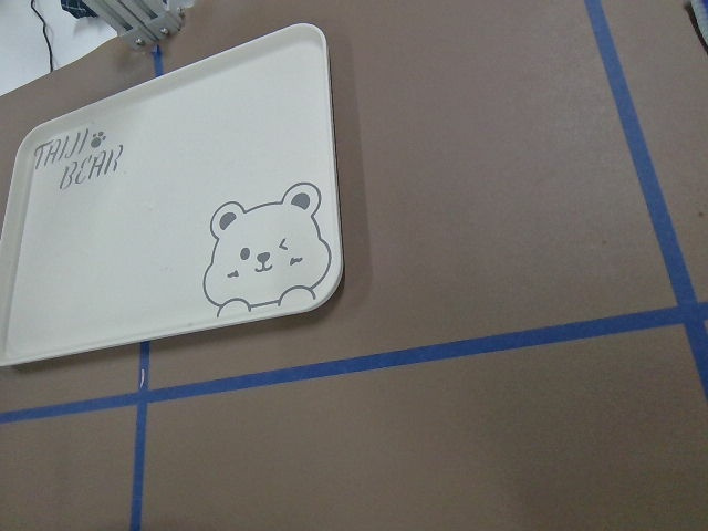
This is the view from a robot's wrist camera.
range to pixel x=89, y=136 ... 54.1 centimetres
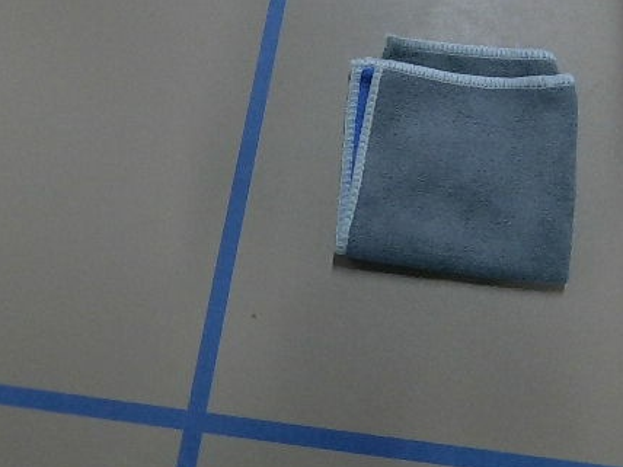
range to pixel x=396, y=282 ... 36.2 centimetres
